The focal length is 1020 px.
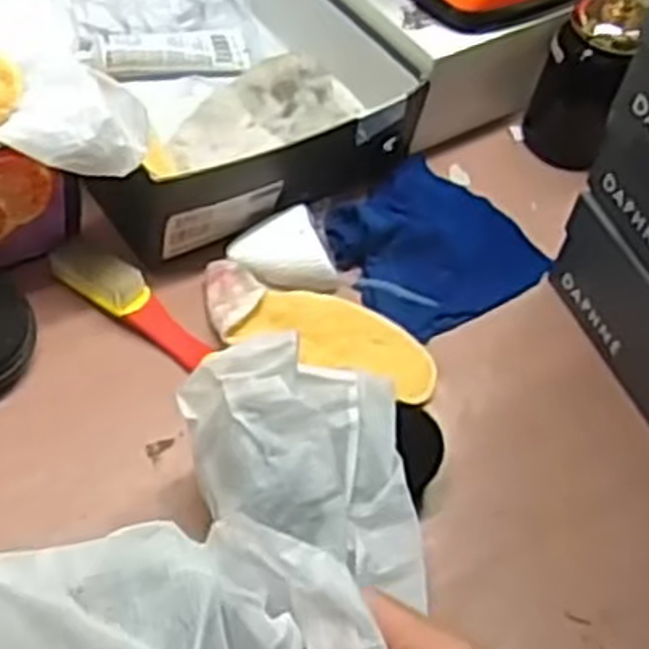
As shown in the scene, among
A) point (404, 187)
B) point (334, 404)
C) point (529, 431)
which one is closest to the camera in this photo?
point (334, 404)

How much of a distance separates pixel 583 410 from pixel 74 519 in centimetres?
36.3

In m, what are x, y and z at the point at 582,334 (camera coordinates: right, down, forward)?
(0.192, 0.006, 0.794)

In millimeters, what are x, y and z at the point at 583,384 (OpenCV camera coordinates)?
(186, 42, 769)

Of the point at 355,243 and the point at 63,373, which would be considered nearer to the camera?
the point at 63,373

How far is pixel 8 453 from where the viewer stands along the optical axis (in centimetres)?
66.2

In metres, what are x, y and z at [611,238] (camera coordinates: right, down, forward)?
(0.200, -0.062, 0.738)

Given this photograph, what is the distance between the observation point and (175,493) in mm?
665

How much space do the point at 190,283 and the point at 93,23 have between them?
0.957 ft

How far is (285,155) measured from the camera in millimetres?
765

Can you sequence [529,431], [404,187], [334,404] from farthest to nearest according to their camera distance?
[404,187] → [529,431] → [334,404]

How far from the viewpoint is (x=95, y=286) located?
72.6 centimetres

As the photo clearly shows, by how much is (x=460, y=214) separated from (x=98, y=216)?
28.9 cm

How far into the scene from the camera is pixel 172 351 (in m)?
0.721

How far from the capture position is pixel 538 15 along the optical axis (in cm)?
84.0

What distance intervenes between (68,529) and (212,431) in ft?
0.395

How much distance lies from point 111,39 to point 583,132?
41.9cm

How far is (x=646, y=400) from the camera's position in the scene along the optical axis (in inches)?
29.83

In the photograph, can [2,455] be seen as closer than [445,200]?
Yes

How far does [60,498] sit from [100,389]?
0.082m

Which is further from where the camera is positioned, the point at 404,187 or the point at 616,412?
the point at 404,187

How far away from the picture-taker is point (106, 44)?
34.38 inches

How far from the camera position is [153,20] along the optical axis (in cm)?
90.6
